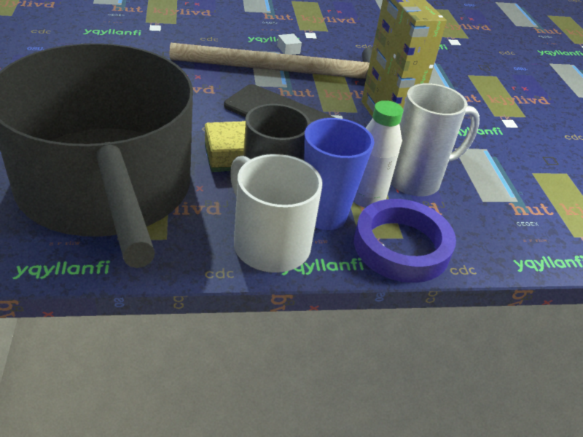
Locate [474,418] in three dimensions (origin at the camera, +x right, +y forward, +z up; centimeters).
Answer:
(43.8, 147.4, -47.8)

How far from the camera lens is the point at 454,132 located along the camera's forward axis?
0.688 m

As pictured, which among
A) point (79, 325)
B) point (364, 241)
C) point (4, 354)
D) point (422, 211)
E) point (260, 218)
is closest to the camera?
point (260, 218)

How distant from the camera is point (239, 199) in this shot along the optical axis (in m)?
0.589

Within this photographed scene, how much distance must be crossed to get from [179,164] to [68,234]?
0.435 feet

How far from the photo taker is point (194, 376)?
4.850ft

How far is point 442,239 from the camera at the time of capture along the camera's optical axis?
0.648m

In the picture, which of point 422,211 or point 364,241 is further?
point 422,211

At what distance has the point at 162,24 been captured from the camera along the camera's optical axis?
3.303 feet

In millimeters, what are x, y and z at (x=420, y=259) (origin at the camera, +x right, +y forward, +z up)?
(130, 622, -42)

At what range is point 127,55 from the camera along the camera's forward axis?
70.5cm

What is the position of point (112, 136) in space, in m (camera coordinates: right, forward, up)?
(-0.219, 0.755, 0.100)

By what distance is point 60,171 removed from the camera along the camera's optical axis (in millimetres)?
572

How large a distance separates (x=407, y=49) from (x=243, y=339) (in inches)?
39.86

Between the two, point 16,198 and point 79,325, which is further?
point 79,325

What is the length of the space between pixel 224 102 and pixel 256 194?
0.781ft

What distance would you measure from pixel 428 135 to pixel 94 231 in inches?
14.61

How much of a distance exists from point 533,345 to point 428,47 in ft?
3.846

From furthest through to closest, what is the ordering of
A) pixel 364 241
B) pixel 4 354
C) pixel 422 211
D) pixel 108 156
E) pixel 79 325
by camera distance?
pixel 79 325 → pixel 4 354 → pixel 422 211 → pixel 364 241 → pixel 108 156

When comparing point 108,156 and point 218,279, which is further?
point 218,279

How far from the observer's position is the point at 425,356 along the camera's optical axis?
1595 mm

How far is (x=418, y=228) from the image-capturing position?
2.267ft

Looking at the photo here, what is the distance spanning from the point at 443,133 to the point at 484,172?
0.140m
